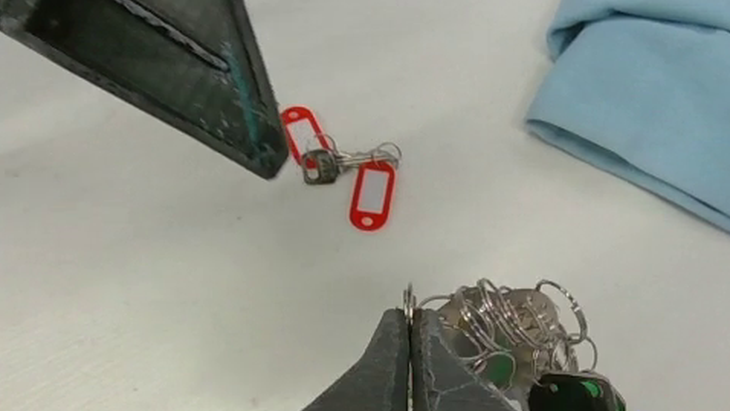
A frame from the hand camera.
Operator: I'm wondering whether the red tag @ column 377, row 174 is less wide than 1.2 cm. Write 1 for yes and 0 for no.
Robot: 0
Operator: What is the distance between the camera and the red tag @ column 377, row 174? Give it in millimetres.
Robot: I'd say 351 mm.
